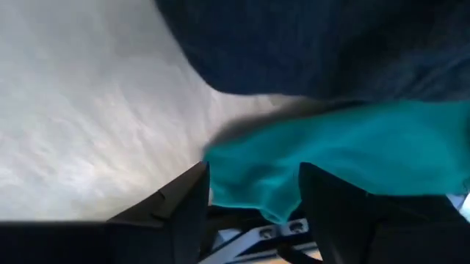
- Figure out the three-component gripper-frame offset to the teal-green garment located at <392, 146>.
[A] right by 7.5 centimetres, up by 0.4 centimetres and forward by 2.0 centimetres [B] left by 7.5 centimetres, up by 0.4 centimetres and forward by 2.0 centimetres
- [A] right by 7.5 centimetres, up by 0.4 centimetres and forward by 2.0 centimetres
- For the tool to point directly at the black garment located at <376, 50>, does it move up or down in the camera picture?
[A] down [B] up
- [B] up
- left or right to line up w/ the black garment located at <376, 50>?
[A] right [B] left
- [A] right
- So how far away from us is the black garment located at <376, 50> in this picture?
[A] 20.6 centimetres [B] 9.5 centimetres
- [B] 9.5 centimetres
